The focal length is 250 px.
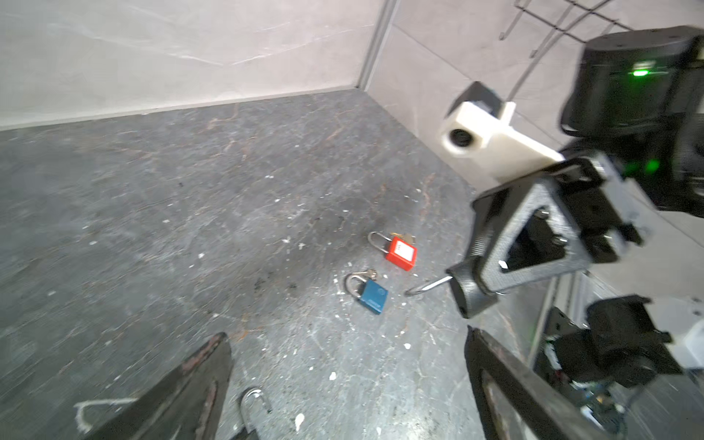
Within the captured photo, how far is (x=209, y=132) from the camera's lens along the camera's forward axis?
1.505 feet

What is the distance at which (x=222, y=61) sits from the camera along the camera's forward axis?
502 mm

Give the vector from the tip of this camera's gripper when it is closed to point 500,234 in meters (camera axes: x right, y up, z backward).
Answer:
(0.103, 0.034, -0.074)

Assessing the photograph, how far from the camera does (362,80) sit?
818mm

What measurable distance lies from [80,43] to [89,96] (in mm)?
75

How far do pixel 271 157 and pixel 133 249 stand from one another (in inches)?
9.85

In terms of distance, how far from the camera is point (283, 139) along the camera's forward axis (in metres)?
0.52

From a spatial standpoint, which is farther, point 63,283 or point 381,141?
point 381,141

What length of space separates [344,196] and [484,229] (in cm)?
31.3

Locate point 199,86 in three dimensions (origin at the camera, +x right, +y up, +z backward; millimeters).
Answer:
(-309, 231, -500)

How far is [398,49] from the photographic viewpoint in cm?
73.6

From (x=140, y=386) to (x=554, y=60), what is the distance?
0.82m

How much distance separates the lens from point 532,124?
0.58 metres

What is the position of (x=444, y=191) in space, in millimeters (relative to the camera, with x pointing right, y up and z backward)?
(231, 40, -608)

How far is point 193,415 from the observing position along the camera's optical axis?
0.239 feet

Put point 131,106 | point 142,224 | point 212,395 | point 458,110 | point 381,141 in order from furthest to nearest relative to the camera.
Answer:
point 381,141 → point 131,106 → point 142,224 → point 458,110 → point 212,395

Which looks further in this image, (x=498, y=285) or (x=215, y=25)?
(x=215, y=25)

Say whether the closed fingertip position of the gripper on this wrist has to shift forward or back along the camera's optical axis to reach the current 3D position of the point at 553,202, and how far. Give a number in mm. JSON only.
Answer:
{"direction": "forward", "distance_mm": 77}

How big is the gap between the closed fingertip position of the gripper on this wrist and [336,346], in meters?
0.24

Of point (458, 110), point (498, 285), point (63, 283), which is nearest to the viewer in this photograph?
point (498, 285)

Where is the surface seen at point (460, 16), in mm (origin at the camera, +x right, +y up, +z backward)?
(268, 441, -603)

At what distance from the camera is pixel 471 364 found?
92mm

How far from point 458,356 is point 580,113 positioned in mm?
318

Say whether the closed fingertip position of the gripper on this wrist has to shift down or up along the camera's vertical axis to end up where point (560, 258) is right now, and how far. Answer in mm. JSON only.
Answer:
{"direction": "up", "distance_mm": 19}

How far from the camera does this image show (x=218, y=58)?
492mm

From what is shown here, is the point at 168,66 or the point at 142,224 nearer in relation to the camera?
the point at 142,224

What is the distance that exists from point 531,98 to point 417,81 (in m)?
0.30
